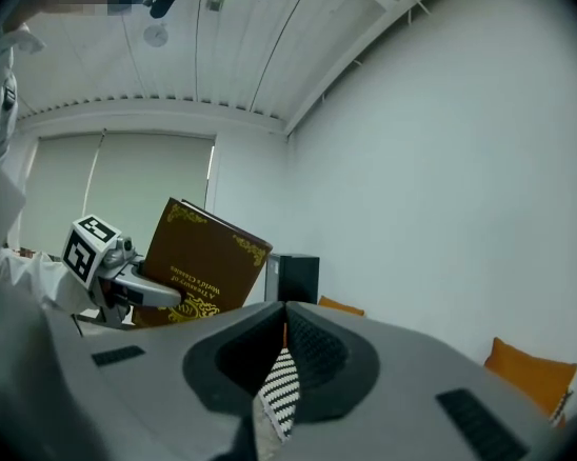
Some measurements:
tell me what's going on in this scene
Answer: a gripper with black-and-white square markers on it is by a brown book with gold decoration, in a room with plain white walls. there's a dark boxy object behind it and orange cushions off to the right. parts of the camera's own gripper fill the bottom of the view.
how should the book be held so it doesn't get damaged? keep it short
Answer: grip the closed covers firmly but gently
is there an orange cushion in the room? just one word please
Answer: yes
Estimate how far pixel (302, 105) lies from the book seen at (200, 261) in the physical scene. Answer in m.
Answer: Around 1.94 m.
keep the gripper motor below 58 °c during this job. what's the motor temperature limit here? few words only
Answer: 58 °c
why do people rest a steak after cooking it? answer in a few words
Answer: so it keeps its juices
